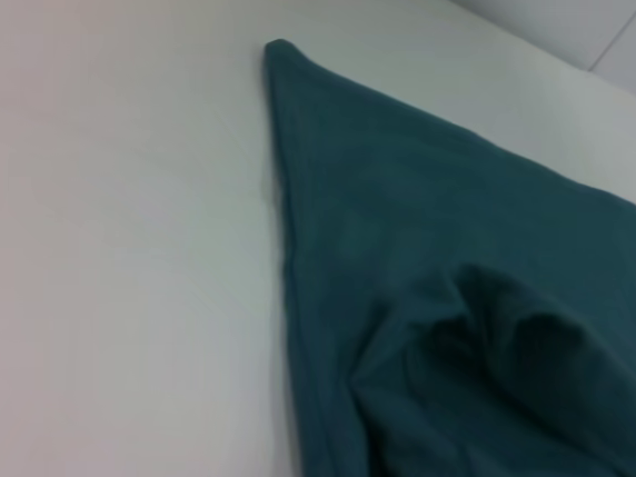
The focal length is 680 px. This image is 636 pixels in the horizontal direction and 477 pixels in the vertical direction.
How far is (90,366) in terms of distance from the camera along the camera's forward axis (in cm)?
22.5

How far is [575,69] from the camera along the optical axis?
88.8 cm

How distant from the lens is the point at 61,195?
0.907 feet

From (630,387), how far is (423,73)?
360mm

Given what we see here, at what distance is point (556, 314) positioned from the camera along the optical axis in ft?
1.060

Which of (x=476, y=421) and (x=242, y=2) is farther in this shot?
(x=242, y=2)

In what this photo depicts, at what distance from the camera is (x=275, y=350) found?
0.271 m

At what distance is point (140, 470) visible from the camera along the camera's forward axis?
20.8cm

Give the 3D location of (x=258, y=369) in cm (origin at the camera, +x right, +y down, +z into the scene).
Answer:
(-2.3, 5.0, 25.9)

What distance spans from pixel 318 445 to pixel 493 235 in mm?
238

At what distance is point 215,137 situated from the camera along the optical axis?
36.4 cm

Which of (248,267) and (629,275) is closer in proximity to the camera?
(248,267)

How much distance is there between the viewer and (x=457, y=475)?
26.6 cm

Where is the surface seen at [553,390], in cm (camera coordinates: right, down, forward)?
(10.9, 7.1, 31.7)

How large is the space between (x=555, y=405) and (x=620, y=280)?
194 millimetres

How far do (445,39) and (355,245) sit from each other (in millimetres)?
427

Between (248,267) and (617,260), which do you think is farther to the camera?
(617,260)

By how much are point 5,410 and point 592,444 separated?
24.7cm

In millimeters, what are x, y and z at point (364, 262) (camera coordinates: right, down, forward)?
(23, 12, 341)

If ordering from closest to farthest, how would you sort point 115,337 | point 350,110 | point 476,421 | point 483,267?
point 115,337 < point 476,421 < point 483,267 < point 350,110

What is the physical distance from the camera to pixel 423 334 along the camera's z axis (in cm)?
32.0

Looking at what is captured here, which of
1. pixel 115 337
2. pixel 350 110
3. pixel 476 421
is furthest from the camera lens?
pixel 350 110

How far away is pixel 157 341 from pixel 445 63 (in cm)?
48.7
